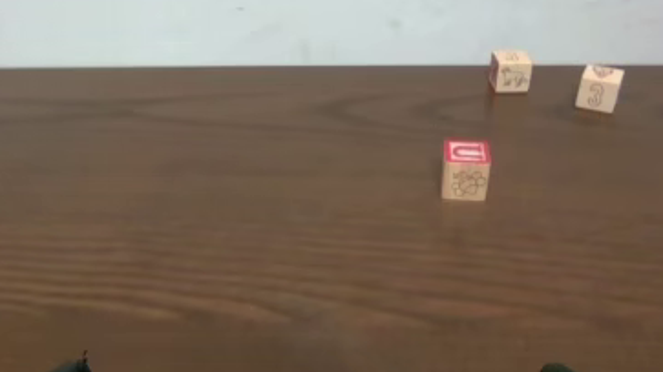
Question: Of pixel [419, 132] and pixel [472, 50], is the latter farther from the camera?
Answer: yes

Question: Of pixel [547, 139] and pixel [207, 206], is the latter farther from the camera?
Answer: no

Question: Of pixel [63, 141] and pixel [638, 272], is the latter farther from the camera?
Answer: no

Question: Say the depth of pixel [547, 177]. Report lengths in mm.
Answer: 429

